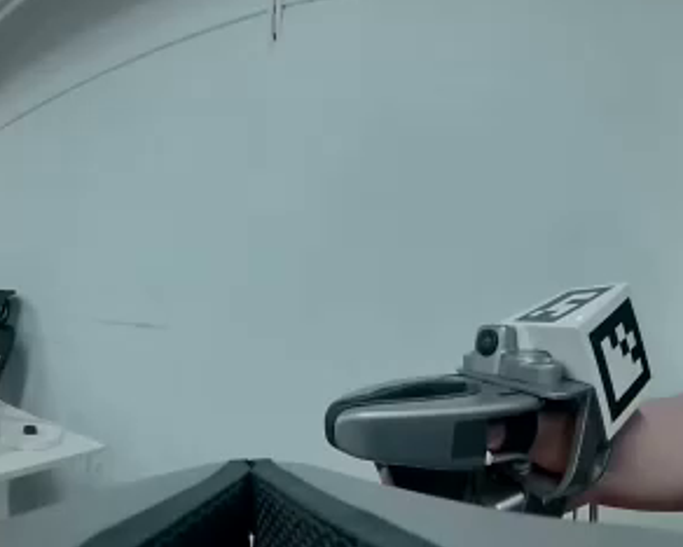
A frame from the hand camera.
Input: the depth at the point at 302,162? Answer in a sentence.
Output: The distance from the camera to the point at 302,162 is 37.4 inches.
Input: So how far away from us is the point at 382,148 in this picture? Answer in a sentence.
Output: In camera coordinates, the point at 382,148 has a depth of 36.0 inches.
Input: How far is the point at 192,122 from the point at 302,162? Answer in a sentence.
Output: Taking depth into account, the point at 192,122 and the point at 302,162 are 17.5 inches apart.
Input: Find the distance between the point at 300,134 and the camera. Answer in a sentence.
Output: The picture puts the point at 300,134 at a depth of 38.1 inches.
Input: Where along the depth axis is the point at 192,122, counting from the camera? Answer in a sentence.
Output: The point at 192,122 is at a depth of 41.8 inches.
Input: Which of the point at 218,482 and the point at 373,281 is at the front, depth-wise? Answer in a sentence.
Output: Comparing the point at 218,482 with the point at 373,281, the nearer to the camera is the point at 218,482.
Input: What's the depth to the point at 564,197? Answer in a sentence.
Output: The point at 564,197 is at a depth of 31.9 inches.
